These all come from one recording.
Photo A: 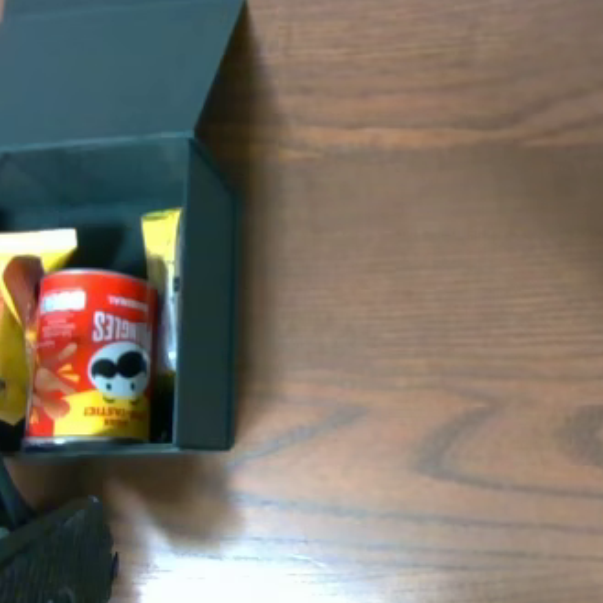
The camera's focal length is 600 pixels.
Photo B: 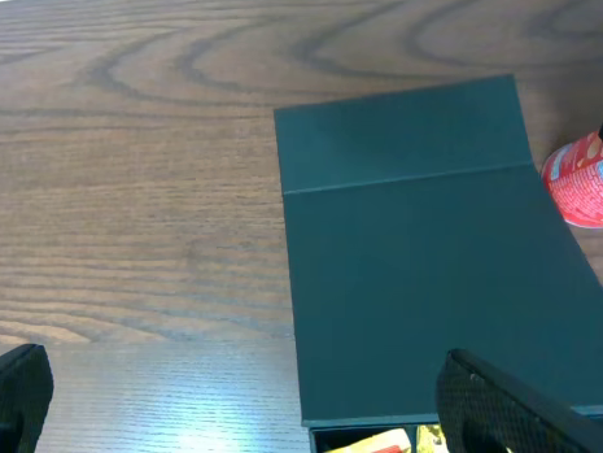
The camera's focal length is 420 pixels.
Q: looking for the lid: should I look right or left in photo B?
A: Right.
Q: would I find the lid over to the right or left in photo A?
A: Left.
